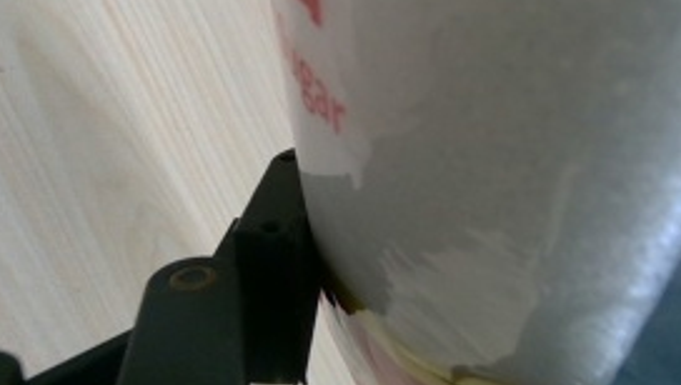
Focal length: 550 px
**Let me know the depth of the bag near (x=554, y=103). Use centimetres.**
Around 4.3 centimetres.

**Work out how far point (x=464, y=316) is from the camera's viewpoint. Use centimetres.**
Roughly 6.4 centimetres from the viewpoint.

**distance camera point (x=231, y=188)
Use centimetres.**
Estimated at 28.7 centimetres.

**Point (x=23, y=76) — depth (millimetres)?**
Somewhere near 196 millimetres.

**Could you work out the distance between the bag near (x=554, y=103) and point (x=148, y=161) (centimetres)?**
~22.0 centimetres

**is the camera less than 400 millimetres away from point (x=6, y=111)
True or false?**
True.

